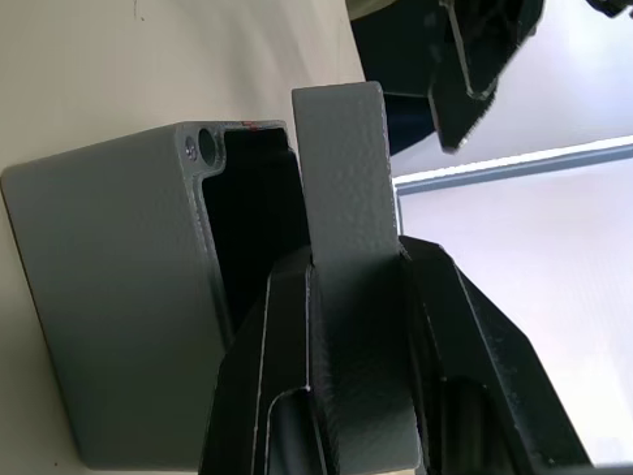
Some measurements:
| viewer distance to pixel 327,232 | 0.093m. |
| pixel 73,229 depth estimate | 0.100m. |
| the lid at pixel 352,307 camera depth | 0.093m. |
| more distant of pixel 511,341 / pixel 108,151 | Pixel 108,151. |
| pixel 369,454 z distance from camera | 0.095m. |
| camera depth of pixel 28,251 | 0.102m. |
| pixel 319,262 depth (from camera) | 0.093m. |
